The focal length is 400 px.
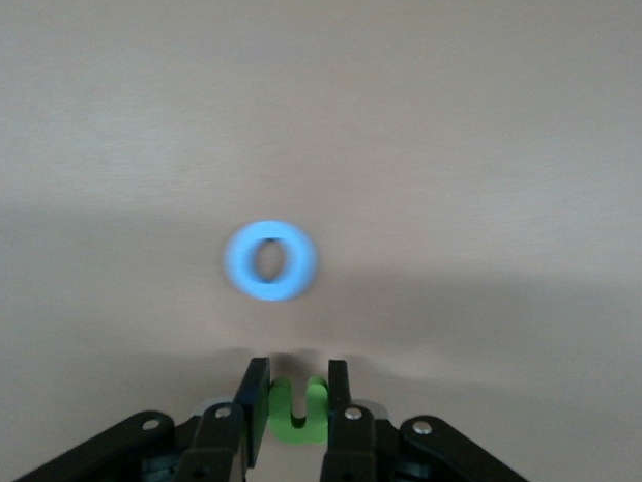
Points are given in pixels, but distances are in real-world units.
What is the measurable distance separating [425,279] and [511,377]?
0.184 feet

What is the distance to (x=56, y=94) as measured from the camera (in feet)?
0.526

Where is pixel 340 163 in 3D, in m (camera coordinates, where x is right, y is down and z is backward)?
(0.008, -0.031, -0.163)

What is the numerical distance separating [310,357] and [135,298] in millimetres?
76

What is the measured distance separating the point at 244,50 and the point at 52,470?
0.149m

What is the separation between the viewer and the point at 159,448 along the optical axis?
0.347 feet

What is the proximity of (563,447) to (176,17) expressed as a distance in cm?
24.0

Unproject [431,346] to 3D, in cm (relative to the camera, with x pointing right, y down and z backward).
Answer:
(4.6, 4.4, -16.7)

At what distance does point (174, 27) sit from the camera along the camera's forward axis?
15.9cm

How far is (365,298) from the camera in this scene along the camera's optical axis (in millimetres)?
166

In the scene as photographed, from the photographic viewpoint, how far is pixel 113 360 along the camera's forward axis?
16.5 cm

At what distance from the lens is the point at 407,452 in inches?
4.18

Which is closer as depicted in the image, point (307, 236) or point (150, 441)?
point (150, 441)

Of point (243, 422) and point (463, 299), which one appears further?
point (463, 299)

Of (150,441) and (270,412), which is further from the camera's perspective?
(270,412)

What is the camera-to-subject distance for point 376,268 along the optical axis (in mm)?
165

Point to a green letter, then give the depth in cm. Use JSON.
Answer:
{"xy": [298, 433], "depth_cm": 15.1}

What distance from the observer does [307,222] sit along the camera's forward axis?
16.4 cm
